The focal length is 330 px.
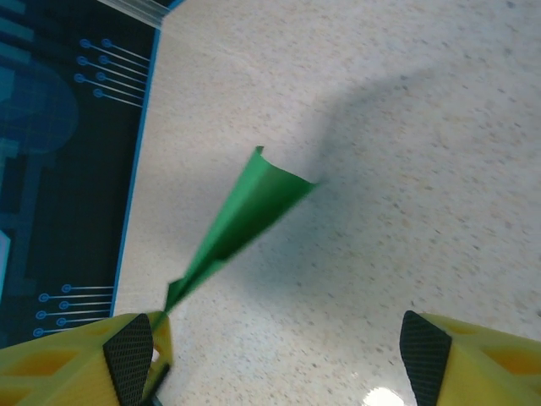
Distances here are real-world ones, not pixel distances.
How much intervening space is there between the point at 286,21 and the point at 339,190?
22.9 cm

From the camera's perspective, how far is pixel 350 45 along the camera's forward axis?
0.316m

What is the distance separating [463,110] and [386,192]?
8.0cm

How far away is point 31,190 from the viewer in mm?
654

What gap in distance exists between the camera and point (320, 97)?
0.337 meters

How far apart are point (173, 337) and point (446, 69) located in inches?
19.18

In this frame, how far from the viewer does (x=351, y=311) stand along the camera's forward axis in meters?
0.279

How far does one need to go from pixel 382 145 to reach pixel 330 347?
0.592 feet

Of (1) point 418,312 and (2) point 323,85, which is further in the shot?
(2) point 323,85

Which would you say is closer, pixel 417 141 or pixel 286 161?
pixel 417 141

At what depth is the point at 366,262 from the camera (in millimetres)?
275

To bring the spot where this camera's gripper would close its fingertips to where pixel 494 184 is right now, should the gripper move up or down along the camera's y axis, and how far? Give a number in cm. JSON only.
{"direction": "up", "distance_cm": 4.9}

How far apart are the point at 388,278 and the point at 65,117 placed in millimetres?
708

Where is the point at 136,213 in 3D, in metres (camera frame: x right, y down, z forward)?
(-0.284, 0.015, 0.692)

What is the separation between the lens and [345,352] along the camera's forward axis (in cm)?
27.9

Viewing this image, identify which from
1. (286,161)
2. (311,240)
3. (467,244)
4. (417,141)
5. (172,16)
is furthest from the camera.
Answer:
(172,16)

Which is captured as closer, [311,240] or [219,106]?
[311,240]

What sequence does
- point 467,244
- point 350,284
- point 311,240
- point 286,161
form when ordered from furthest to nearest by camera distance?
point 286,161
point 311,240
point 350,284
point 467,244

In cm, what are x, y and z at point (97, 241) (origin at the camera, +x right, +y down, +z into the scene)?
(-39.1, 7.9, 73.9)

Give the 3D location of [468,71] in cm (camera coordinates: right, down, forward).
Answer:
(14.0, -9.6, 23.2)

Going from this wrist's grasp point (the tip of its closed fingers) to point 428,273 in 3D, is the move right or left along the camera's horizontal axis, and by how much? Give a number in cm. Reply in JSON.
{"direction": "right", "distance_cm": 11.1}

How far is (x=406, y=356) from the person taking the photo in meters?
0.091

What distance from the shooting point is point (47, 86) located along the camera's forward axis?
2.143 feet

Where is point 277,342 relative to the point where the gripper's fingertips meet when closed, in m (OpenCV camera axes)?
(0.005, 0.105, 0.246)

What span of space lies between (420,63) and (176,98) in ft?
1.533

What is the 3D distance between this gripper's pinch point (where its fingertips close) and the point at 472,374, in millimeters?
48

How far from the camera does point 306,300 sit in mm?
318
